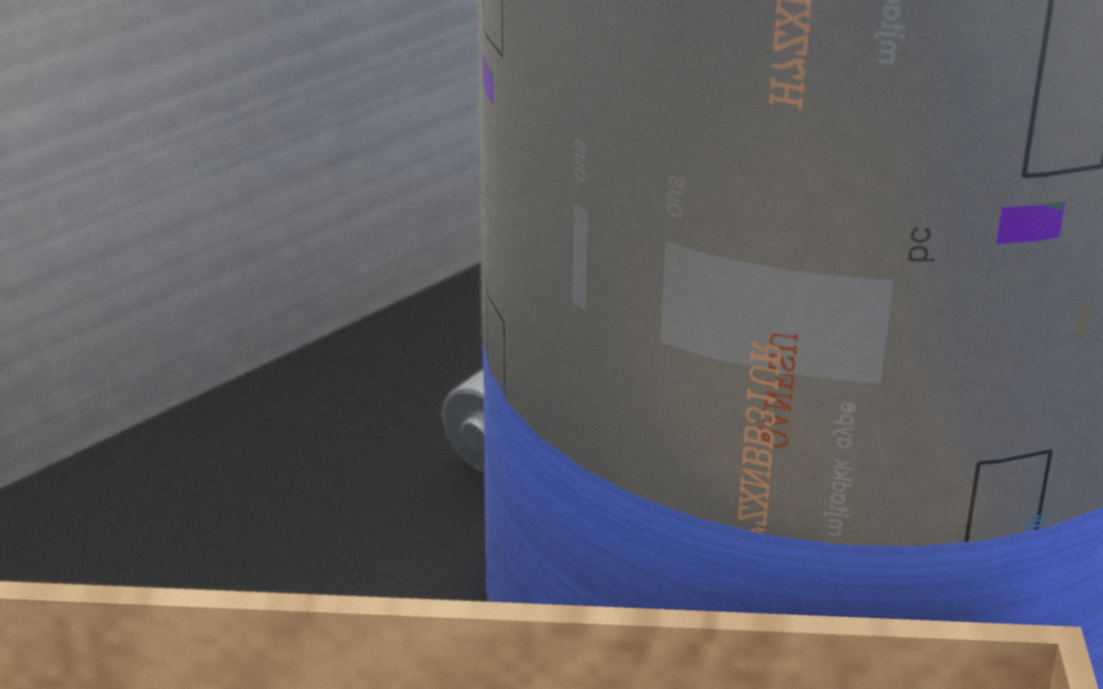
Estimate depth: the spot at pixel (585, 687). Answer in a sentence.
The spot at pixel (585, 687) lies at roughly 19.6 centimetres from the camera.
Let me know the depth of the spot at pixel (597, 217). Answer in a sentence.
The estimated depth of the spot at pixel (597, 217) from the camera is 19.0 centimetres.
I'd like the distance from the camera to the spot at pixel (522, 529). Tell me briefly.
The spot at pixel (522, 529) sits 22.4 centimetres from the camera.
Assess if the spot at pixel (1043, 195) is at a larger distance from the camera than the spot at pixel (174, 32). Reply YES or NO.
NO
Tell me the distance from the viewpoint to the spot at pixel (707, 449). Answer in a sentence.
As far as I can tell, the spot at pixel (707, 449) is 19.5 centimetres from the camera.
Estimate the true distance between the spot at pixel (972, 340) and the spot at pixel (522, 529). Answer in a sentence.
A straight line from the spot at pixel (972, 340) to the spot at pixel (522, 529) would be 6.5 centimetres long.
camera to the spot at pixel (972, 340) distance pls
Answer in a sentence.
In camera coordinates, the spot at pixel (972, 340) has a depth of 18.3 centimetres.
